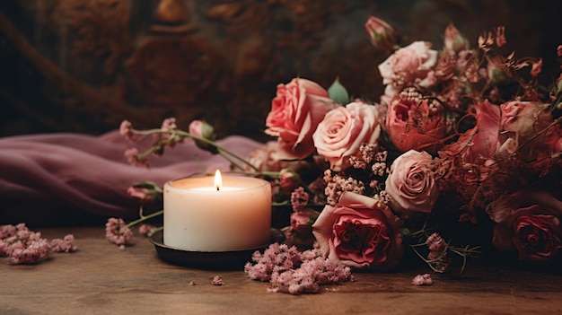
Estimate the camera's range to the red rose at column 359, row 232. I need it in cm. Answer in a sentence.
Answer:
The distance from the camera to the red rose at column 359, row 232 is 80.4 centimetres.
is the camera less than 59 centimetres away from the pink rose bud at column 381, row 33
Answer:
no
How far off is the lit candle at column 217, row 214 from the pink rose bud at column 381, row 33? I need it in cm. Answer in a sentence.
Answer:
The pink rose bud at column 381, row 33 and the lit candle at column 217, row 214 are 22.2 centimetres apart.
